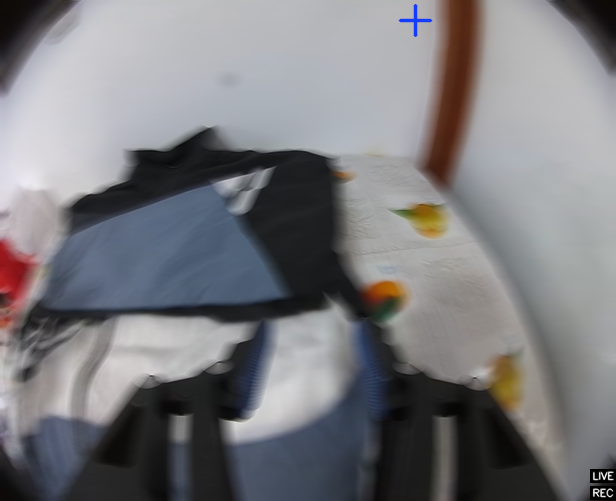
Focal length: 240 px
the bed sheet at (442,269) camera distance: 22.8cm.
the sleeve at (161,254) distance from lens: 24.7cm.
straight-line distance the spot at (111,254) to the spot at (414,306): 39.0cm.
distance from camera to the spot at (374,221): 27.8cm.
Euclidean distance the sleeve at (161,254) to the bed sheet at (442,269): 32.3cm.
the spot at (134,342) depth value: 17.8cm.
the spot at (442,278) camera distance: 22.1cm.
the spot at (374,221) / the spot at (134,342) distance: 30.1cm.
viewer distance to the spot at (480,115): 25.9cm.
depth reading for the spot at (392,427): 13.7cm.
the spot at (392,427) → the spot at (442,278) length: 15.3cm.
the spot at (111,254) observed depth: 25.1cm.
